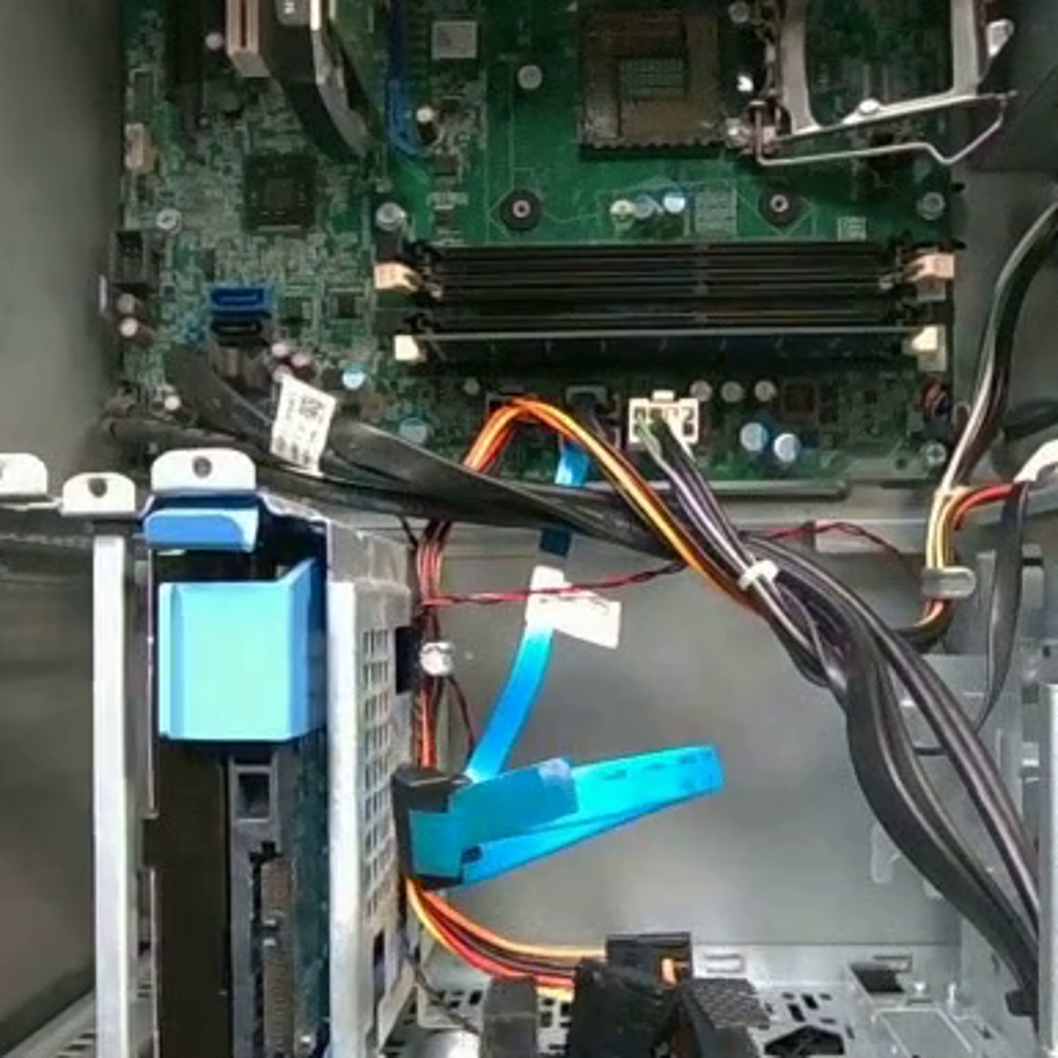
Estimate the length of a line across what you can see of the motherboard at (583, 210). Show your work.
Real size ≈ 24.3 cm
Edge pixels: (125, 210), (954, 210)
Size in pixels = 954 - 125 = 829 px
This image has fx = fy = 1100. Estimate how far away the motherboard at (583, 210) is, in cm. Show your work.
Distance = focal length · real size / size in pixels = 1100 · 24.3 / 829 = 32.2 cm
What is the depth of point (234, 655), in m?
0.180
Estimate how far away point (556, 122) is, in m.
0.318
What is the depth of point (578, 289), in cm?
31.0
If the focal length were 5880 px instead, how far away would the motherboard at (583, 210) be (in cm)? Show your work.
Distance = focal length · real size / size in pixels = 5880 · 24.3 / 829 = 172.4 cm
